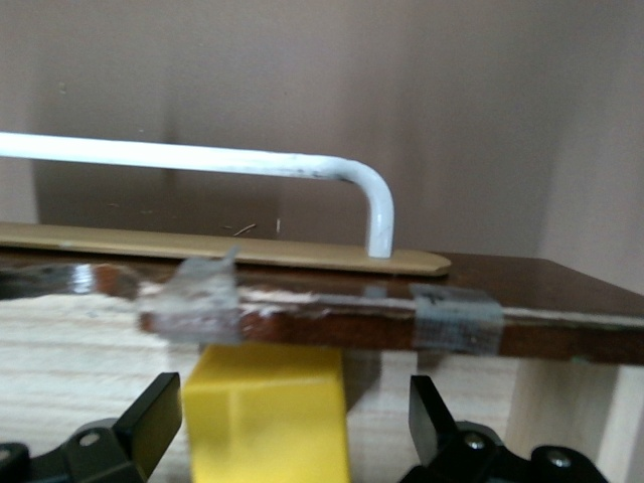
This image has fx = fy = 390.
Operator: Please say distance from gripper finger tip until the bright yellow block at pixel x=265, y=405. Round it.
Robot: Close to 5 cm.
